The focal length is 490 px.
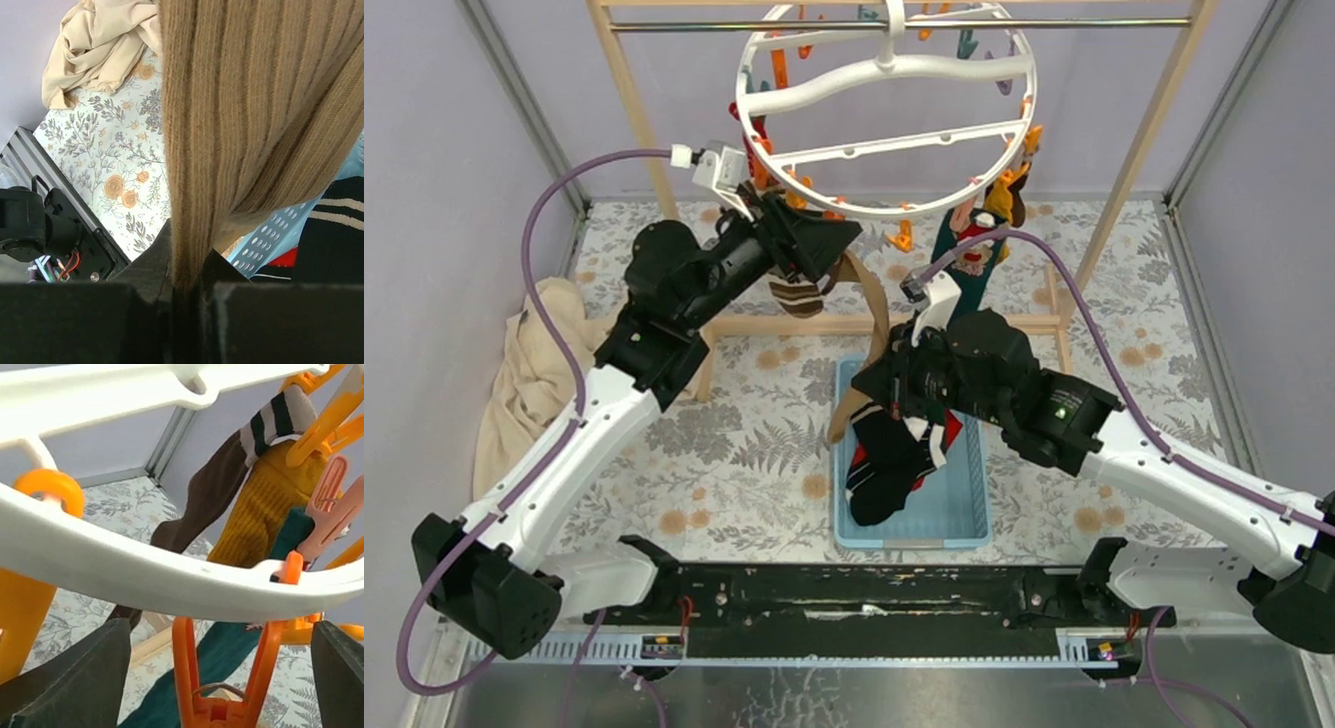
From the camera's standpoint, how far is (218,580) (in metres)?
0.103

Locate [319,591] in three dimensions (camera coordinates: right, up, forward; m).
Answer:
(0.036, -0.012, 0.125)

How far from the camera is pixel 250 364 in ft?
0.570

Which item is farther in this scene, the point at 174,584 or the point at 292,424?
the point at 292,424

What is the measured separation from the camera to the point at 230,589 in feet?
0.348

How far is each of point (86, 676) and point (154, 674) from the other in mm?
542

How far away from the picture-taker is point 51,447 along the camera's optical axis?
76.2 cm

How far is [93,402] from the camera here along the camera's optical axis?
4.61 inches

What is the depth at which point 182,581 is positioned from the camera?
100 mm

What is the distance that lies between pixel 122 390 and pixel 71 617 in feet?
1.797

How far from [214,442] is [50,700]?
33.98 inches

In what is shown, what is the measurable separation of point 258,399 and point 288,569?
767 millimetres

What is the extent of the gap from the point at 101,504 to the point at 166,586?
74.8 cm

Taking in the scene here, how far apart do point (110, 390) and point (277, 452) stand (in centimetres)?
15.5

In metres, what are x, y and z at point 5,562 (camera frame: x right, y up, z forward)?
(-0.032, -0.003, 0.091)

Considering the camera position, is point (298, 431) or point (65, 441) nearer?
point (298, 431)

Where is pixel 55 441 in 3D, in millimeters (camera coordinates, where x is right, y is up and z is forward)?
(-188, 157, 763)

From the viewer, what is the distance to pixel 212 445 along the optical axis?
3.026 ft

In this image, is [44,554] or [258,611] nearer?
[44,554]

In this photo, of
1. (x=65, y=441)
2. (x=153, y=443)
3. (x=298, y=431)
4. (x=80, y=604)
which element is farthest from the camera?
(x=153, y=443)

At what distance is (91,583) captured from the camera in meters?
0.095

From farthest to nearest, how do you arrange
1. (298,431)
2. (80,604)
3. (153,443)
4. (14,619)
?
(153,443) > (80,604) > (298,431) > (14,619)

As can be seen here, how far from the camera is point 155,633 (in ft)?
2.241
